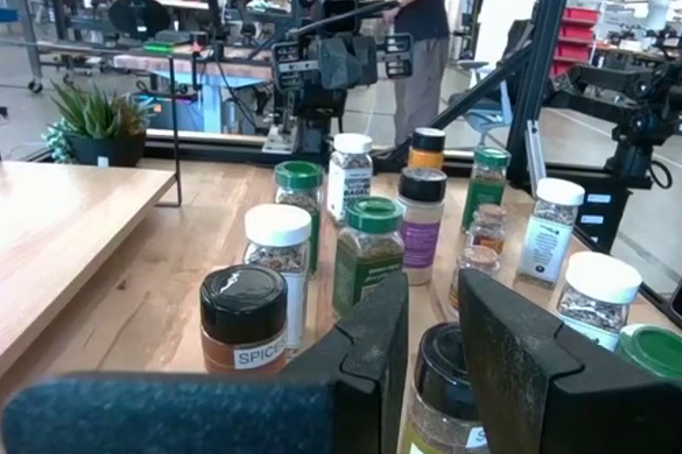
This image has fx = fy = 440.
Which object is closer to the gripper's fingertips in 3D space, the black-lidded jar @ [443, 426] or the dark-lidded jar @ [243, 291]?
The black-lidded jar
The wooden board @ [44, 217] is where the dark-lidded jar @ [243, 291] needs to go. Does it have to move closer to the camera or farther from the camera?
Farther
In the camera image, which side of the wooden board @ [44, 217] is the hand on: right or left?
Right
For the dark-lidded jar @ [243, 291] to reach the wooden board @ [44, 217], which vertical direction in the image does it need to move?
Up
